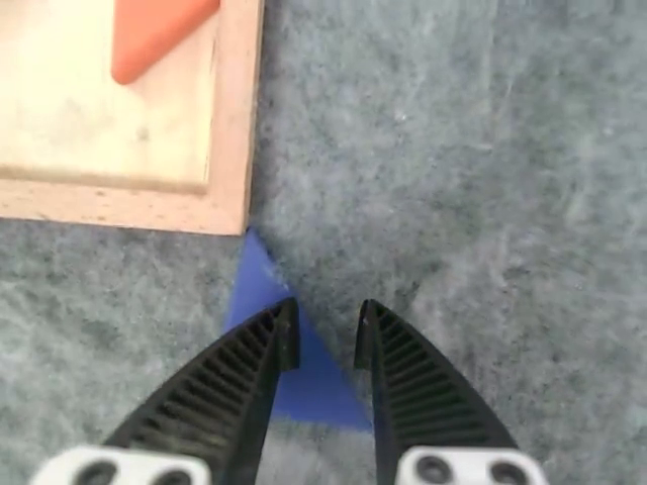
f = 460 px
Give me the range from the camera to the wooden tray at x=229, y=121.
Options: 33.1 centimeters | 12.1 centimeters | 20.0 centimeters
12.1 centimeters
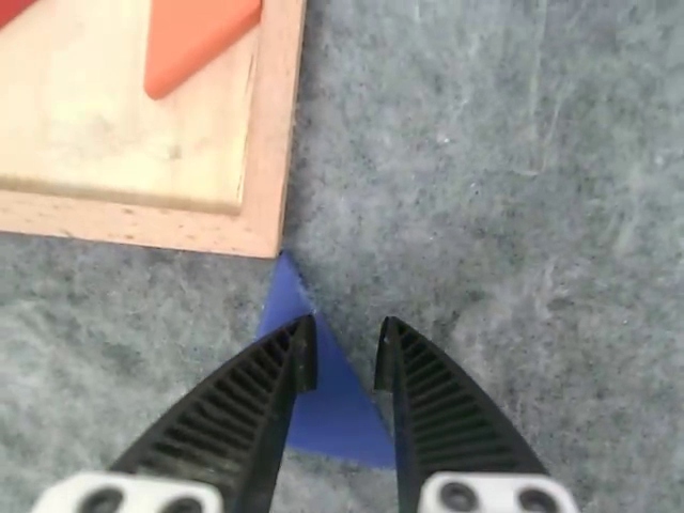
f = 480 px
Give me the range from the camera to the blue triangle at x=321, y=402.
Options: 7.4 centimeters | 2.4 centimeters | 12.9 centimeters | 4.2 centimeters
12.9 centimeters
